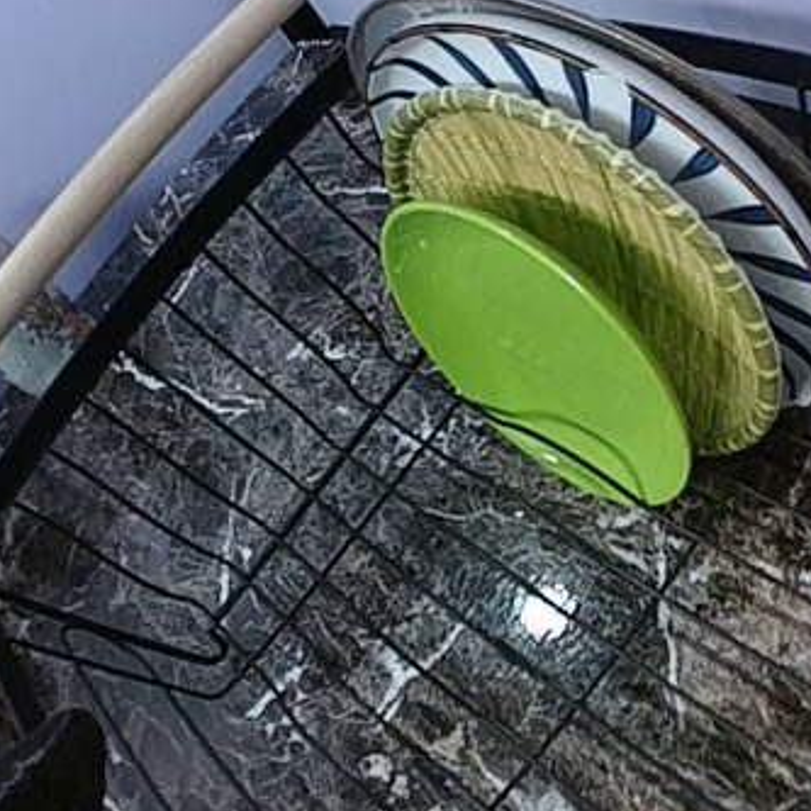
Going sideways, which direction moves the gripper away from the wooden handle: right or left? Right
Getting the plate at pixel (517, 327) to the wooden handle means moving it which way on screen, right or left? Left
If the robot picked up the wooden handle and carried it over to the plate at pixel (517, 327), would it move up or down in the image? Down
